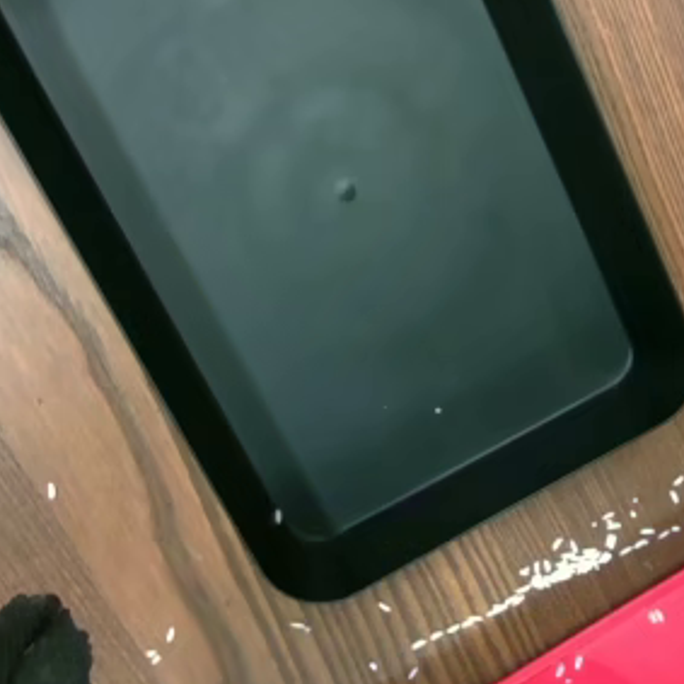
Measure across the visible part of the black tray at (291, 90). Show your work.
Physical span ≈ 20.7 cm
Opposite edges: (97, 279), (558, 24)
Span in pixels = sqrt((558 - 97)^2 + (279 - 24)^2) = 527 px
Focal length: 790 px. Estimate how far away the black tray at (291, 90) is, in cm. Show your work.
Depth = focal length * physical span / span in pixels = 790 * 20.7 / 527 = 31.0 cm
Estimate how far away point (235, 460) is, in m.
0.31
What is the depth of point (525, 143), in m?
0.32
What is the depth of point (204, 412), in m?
0.31
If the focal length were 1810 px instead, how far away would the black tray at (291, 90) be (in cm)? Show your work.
Depth = focal length * physical span / span in pixels = 1810 * 20.7 / 527 = 71.1 cm
